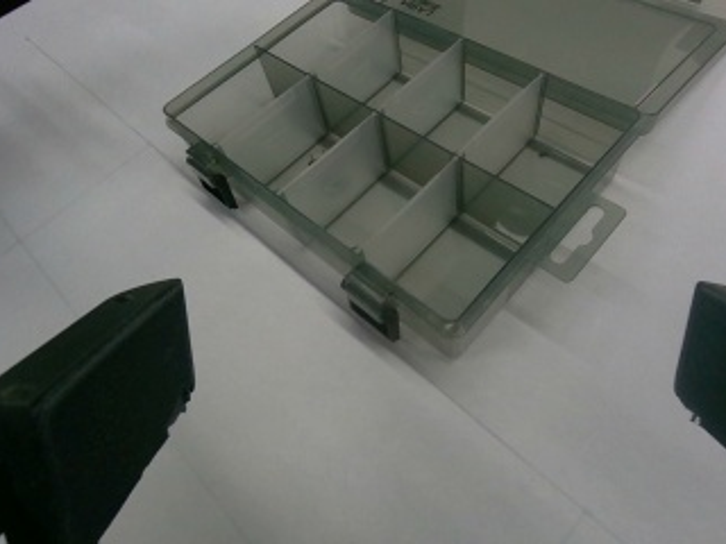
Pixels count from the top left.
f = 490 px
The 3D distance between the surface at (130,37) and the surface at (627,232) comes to 0.372 m.
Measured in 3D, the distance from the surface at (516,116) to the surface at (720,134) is 0.111 m.
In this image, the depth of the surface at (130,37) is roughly 0.378 m.
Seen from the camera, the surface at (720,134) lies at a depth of 0.241 m.
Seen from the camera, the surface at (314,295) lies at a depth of 0.237 m.
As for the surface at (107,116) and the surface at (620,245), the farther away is the surface at (107,116).
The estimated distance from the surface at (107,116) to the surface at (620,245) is 0.323 m.
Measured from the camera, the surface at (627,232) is 0.223 m away.
